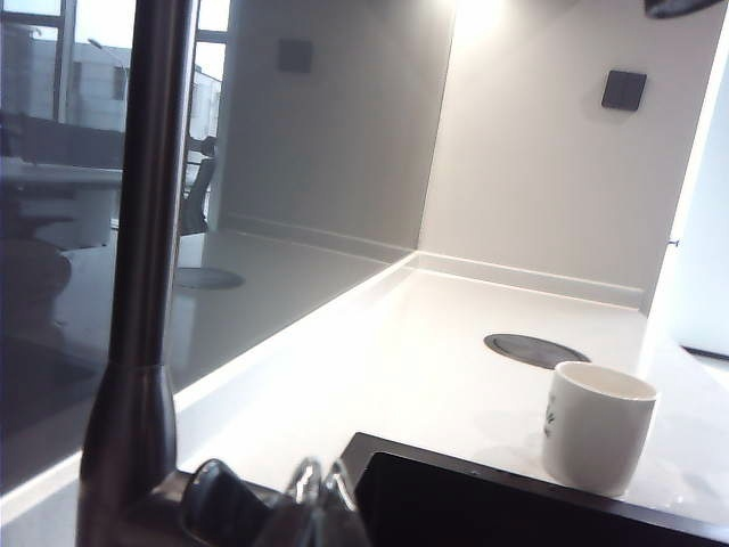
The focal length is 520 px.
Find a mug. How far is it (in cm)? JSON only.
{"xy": [596, 425], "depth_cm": 43.7}
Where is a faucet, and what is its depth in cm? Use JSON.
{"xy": [149, 228], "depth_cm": 21.2}
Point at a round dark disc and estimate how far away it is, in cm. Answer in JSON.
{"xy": [535, 351], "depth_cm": 83.8}
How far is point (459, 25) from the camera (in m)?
1.266
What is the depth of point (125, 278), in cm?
21.4
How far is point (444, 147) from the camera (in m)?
1.322
